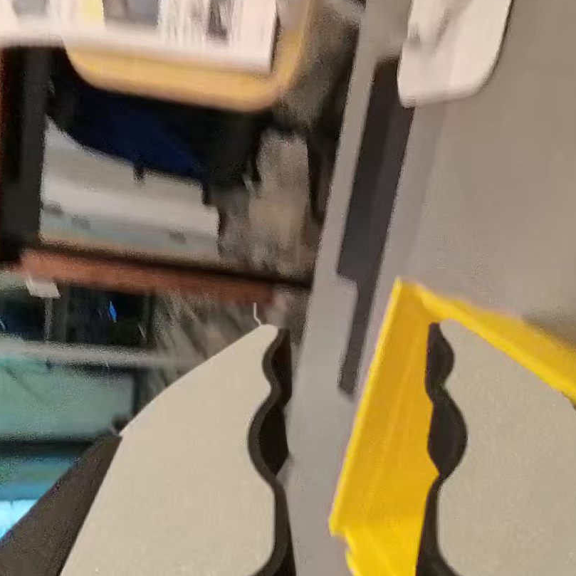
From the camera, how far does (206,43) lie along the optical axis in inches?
20.05

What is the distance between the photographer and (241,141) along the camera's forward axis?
1.948 m

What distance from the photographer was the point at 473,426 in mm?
89

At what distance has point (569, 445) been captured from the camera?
0.269 ft

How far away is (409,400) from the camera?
1.352 ft

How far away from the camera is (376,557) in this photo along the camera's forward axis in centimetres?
40.0

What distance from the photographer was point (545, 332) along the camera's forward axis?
1.268 ft

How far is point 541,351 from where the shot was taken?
0.298 meters

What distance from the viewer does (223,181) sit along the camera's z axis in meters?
2.045
